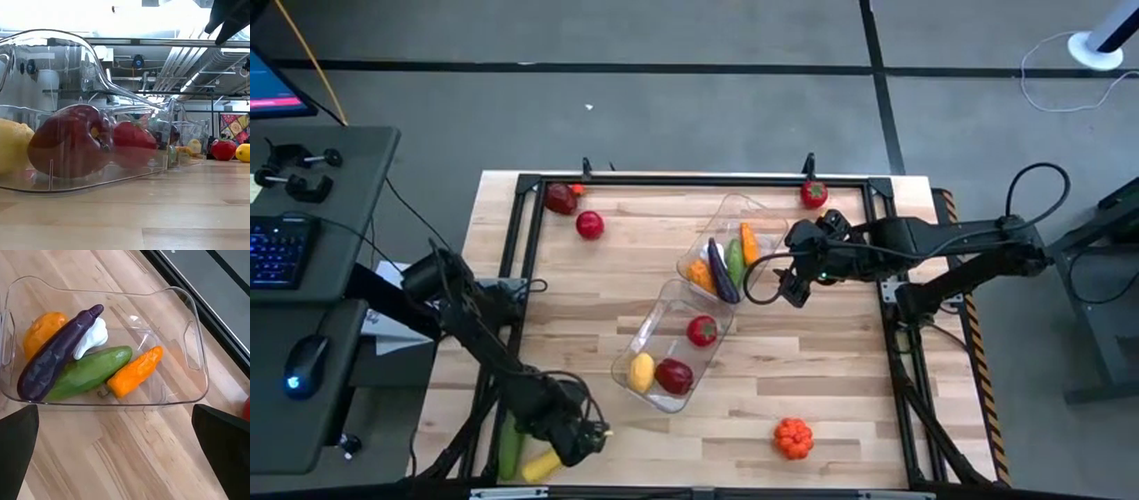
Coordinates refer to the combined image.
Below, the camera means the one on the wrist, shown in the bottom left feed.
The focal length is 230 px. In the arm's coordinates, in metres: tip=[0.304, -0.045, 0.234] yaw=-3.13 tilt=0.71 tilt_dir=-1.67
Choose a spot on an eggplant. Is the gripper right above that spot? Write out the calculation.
Eggplant: pixel (55, 354)
Where the gripper would land: (89, 443)
Gap right in the image ≈ -0.051 m
Gap up in the image ≈ 0.106 m
Image right, in the arm's axes = (cos(yaw), sin(yaw)) = (cos(-3.13), sin(-3.13)) = (-1.000, -0.012)
Image up, in the arm's axes = (-sin(yaw), cos(yaw)) = (0.012, -1.000)
Move = gap right × image right + gap up × image up = -0.051 × (-1.000, -0.012) + 0.106 × (0.012, -1.000) = (0.052, -0.105) m
Goal = tip + move = (0.304, -0.045) + (0.052, -0.105) = (0.356, -0.150) m
Distance to move = √(0.052² + (-0.105)²) = 0.117 m
Lined up (within 0.02 m)? 0.117 ≥ 0.02, so no
